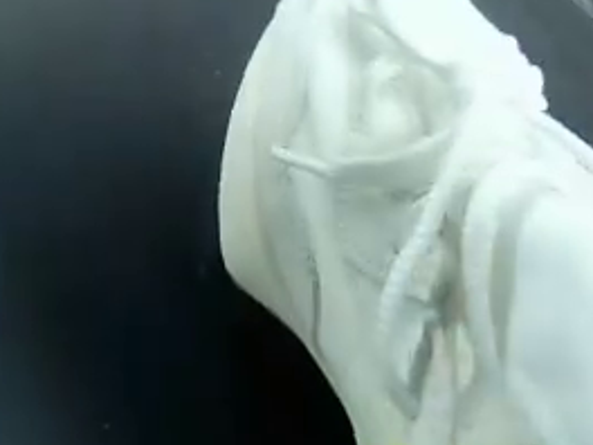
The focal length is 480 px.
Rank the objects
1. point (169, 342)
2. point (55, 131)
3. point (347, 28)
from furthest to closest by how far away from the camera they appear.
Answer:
1. point (55, 131)
2. point (169, 342)
3. point (347, 28)

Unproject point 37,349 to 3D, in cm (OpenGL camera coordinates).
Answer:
(-13.3, -5.6, -20.5)

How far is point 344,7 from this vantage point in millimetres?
129

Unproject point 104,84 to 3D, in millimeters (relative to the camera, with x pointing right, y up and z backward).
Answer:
(-108, 75, -237)

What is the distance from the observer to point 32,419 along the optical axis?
0.645 feet

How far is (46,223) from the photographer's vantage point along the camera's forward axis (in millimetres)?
219

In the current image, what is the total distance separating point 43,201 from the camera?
0.222m

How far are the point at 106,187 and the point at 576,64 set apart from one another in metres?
0.266

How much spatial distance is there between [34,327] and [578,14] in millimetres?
360

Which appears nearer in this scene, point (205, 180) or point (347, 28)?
point (347, 28)

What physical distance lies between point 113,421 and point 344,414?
0.356ft

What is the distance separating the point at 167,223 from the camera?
216mm

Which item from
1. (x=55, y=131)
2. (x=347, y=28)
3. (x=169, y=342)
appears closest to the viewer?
(x=347, y=28)

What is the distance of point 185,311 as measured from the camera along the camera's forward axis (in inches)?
8.11

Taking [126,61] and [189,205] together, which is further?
[126,61]

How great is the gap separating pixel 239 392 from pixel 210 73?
15.4cm

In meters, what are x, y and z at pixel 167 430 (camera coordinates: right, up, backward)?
(-0.062, -0.089, -0.193)

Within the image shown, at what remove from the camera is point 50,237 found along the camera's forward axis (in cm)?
21.7

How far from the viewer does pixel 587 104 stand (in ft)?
0.747

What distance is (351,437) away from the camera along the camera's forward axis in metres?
0.189

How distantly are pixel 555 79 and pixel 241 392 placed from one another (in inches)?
9.16

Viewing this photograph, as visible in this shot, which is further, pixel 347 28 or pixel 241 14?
pixel 241 14

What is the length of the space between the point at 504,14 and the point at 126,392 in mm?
283
